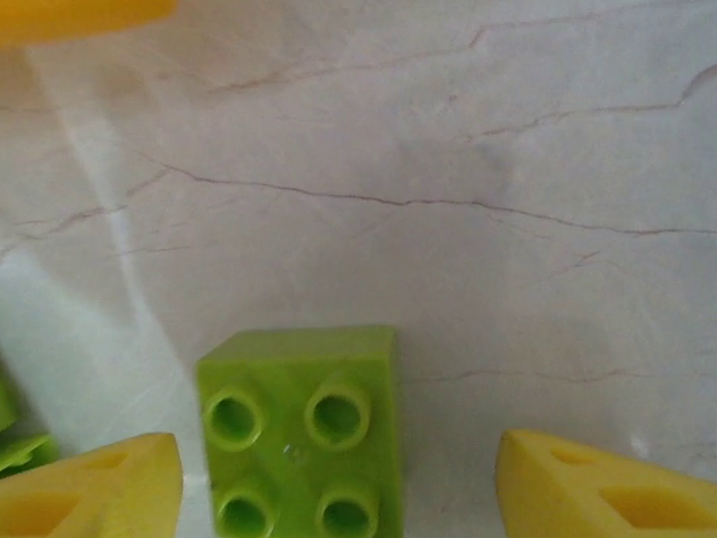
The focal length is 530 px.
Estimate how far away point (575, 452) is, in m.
0.079
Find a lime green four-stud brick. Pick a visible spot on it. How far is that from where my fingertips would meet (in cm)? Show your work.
Where the fingertips would meet: pixel (337, 459), depth ≈ 9.3 cm
Lime green four-stud brick: pixel (302, 453), depth ≈ 8.3 cm
Forward = object depth - fingertip depth = 8.3 - 9.3 = -1.0 cm
Right of the fingertips ≈ -0.6 cm
Down from the fingertips ≈ -0.5 cm
Total distance = sqrt(forward^2 + right^2 + down^2) = sqrt((-1.0)^2 + (-0.6)^2 + (-0.5)^2) = 1.3 cm
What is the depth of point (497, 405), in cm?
9.7
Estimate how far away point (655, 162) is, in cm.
8.7
